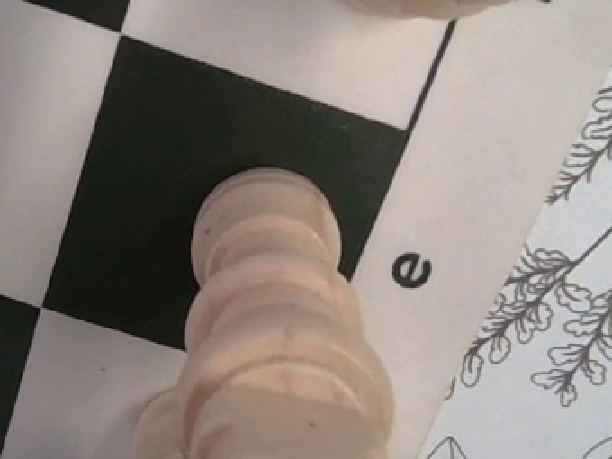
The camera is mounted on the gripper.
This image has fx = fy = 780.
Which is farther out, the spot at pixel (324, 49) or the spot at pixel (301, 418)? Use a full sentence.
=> Measured from the camera, the farther of the spot at pixel (324, 49) and the spot at pixel (301, 418) is the spot at pixel (324, 49).
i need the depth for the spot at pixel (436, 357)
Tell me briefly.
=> The spot at pixel (436, 357) sits 0.108 m from the camera.
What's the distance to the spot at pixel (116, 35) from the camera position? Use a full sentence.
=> The z-distance from the camera to the spot at pixel (116, 35) is 0.092 m.
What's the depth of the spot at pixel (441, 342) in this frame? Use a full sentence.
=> The distance from the camera to the spot at pixel (441, 342) is 0.108 m.
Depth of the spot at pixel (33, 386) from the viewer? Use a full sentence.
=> The z-distance from the camera to the spot at pixel (33, 386) is 0.104 m.
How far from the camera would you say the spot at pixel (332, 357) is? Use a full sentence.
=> The spot at pixel (332, 357) is at a depth of 0.055 m.
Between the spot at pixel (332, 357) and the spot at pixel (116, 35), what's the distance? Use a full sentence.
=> Measured in 3D, the distance from the spot at pixel (332, 357) to the spot at pixel (116, 35) is 0.055 m.
